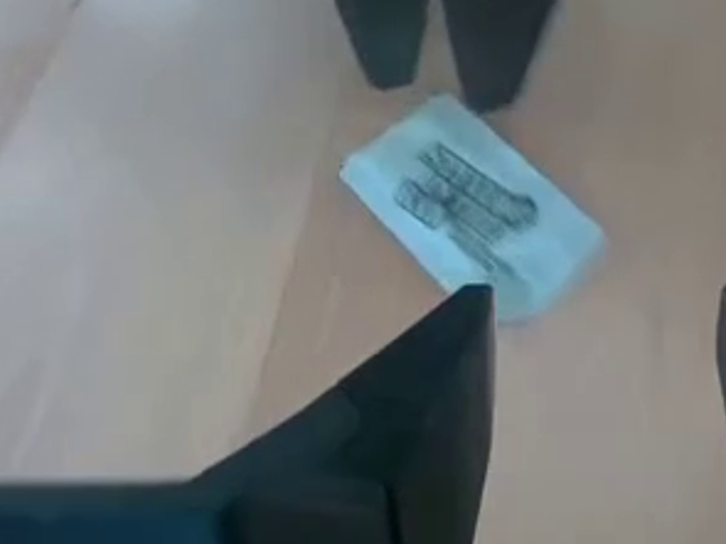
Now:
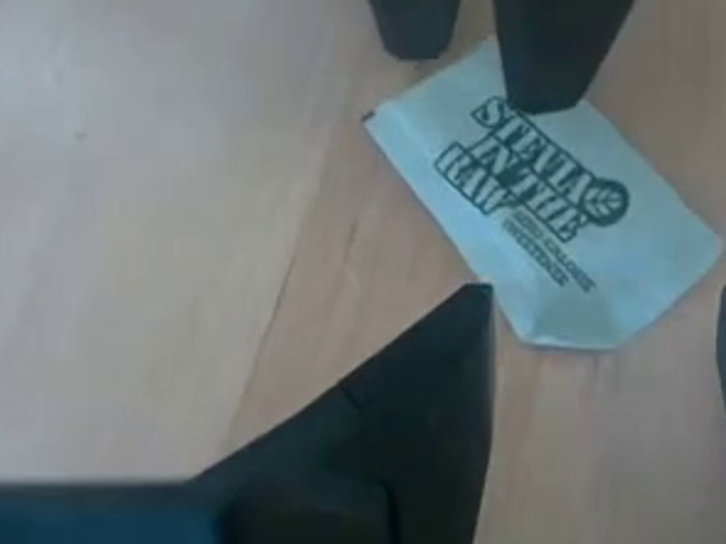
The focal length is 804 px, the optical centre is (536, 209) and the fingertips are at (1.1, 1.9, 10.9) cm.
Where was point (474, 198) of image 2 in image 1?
[425, 219]
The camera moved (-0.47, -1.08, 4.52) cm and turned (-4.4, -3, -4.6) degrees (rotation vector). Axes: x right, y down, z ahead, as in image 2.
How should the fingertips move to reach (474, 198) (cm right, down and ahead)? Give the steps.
Same point in image 1: (425, 219)
Lens distortion: small
Corrected for the turn = (425, 219) rotated by (4.4, 3, 4.6) degrees = (469, 150)
Parallax in y = 150 − 198 = -48 px
Pixels from centre = 150 − 209 = -59 px
Depth = (focal length × move down − pixels from centre × move ahead) / parallax = (804 × (-1.08) − (-59) × 4.52) / (-48) = (-868.32 − (-266.68)) / (-48) = -601.64 / (-48) = 12.5 cm
Right of the camera = (x − centre x) × depth / focal length = (474 − 536) × 12.5 / 804 = -1.0 cm
Down from the camera = (y − centre y) × depth / focal length = (198 − 209) × 12.5 / 804 = -0.2 cm
Offset = (right, down, depth) − fingertips = (-1.0, -0.2, 12.5) − (1.1, 1.9, 10.9) = (-2.1, -2.1, 1.6) cm
Is that point where the fingertips would close? no
